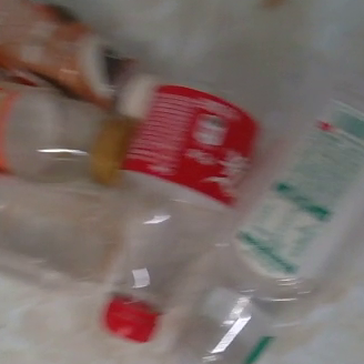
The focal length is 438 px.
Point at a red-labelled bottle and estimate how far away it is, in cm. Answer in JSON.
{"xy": [182, 145], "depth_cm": 20.3}
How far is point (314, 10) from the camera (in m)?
0.253
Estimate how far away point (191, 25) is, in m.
0.280
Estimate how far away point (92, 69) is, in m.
0.254
